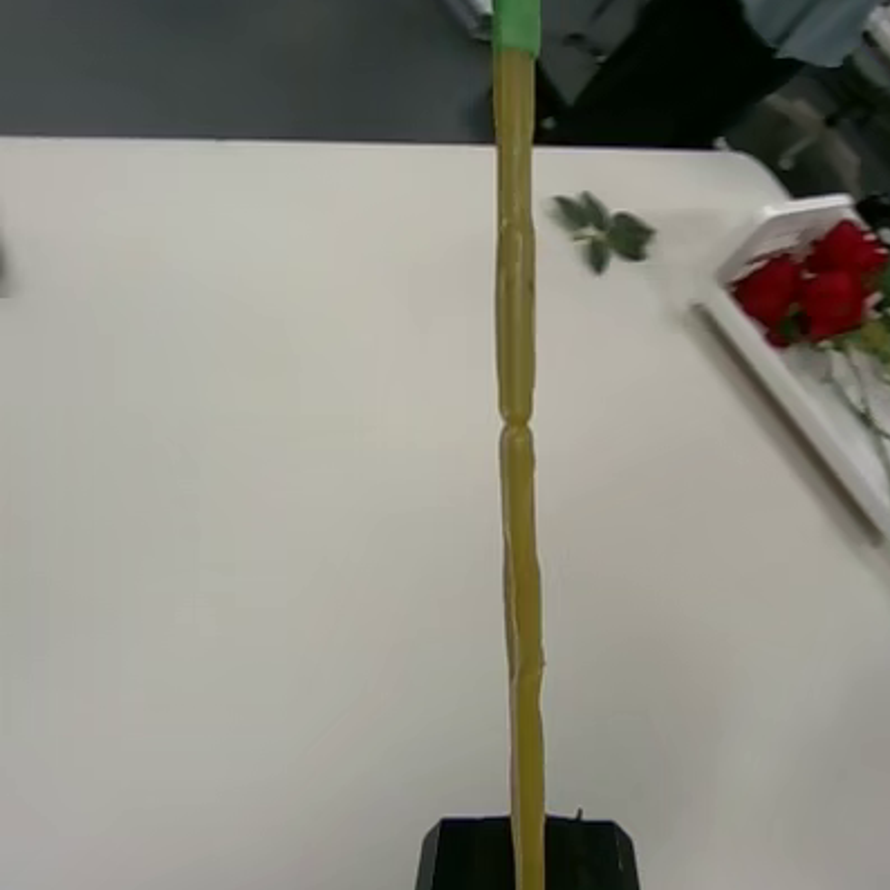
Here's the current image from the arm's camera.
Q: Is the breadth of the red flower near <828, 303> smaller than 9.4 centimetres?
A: yes
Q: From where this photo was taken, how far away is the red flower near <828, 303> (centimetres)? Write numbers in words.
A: ninety-one centimetres
